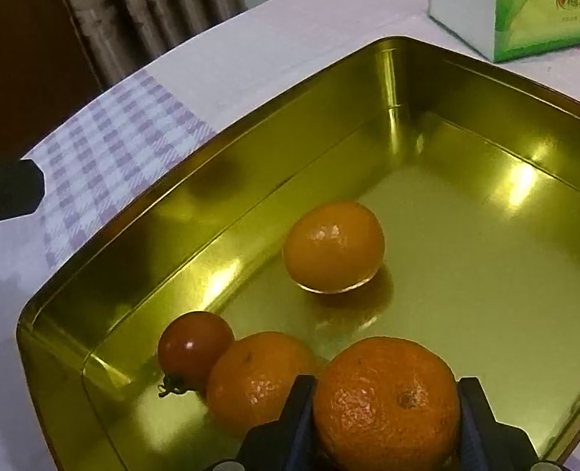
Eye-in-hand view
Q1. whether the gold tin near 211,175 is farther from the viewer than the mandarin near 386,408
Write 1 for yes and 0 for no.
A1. 1

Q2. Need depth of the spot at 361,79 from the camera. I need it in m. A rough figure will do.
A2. About 0.22 metres.

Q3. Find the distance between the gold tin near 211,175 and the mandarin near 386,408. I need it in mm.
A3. About 139 millimetres.

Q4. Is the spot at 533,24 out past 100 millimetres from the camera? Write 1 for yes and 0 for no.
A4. 1

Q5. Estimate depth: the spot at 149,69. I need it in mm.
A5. About 394 millimetres.

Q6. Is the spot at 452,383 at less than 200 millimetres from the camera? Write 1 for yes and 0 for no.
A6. 1

